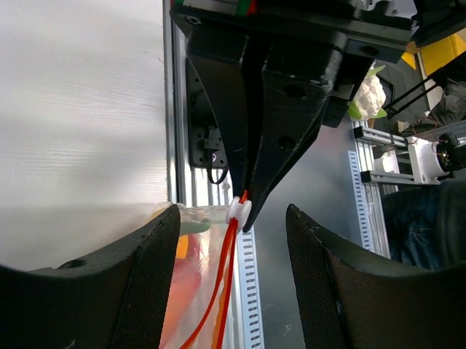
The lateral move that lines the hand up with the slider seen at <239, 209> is 0.004 m right.
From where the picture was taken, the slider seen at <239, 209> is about 0.157 m away.
